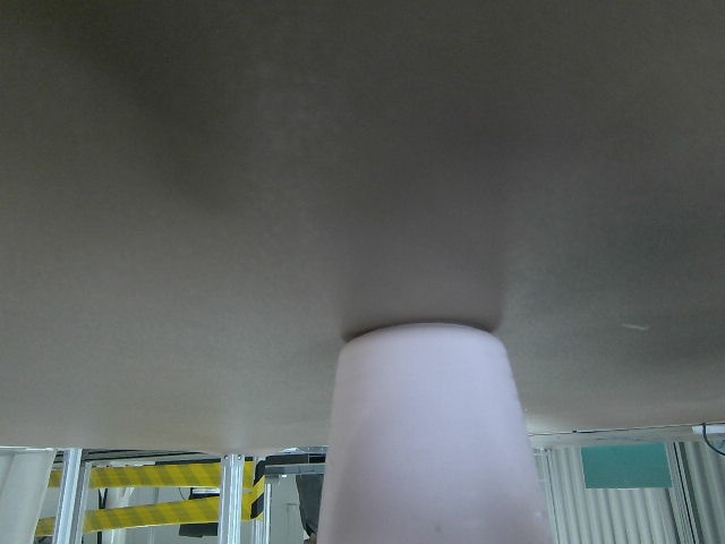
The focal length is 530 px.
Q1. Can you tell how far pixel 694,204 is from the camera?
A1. 3.8 inches.

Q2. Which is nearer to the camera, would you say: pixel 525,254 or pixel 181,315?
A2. Pixel 525,254.

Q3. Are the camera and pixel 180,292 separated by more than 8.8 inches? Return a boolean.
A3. False

